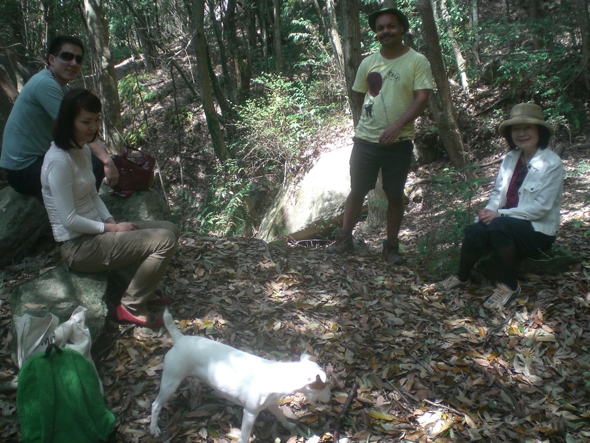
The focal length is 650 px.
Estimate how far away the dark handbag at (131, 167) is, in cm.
365.0
